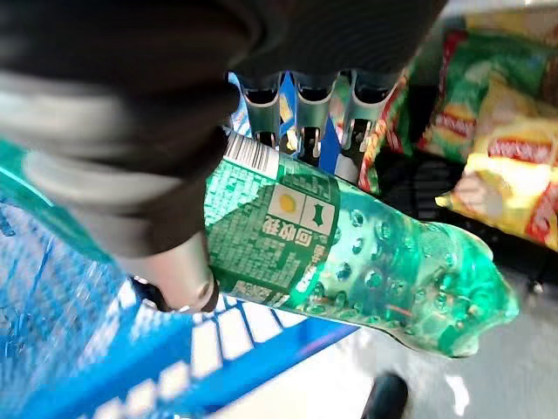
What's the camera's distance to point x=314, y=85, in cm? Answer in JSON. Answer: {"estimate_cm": 12.9}
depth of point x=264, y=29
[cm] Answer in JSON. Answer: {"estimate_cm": 6.5}
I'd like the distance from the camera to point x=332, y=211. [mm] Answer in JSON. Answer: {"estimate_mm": 131}
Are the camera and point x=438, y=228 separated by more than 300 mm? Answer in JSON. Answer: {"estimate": false}
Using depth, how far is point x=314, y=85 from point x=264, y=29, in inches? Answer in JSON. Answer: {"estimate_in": 2.8}
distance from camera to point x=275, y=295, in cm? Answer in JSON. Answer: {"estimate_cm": 13.1}
